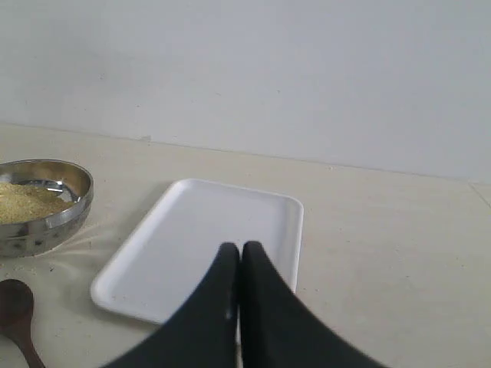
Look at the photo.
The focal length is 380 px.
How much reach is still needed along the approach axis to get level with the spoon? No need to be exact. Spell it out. One hundred ninety millimetres.
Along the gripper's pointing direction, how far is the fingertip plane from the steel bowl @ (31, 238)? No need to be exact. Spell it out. Two hundred twenty-seven millimetres.
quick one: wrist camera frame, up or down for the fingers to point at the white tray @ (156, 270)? Down.
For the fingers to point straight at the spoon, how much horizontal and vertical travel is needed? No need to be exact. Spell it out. Left by two hundred seven millimetres, then down by one hundred sixty-one millimetres.
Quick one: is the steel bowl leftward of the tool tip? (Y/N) Y.
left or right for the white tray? Left.
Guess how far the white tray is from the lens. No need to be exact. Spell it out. Four hundred eleven millimetres.
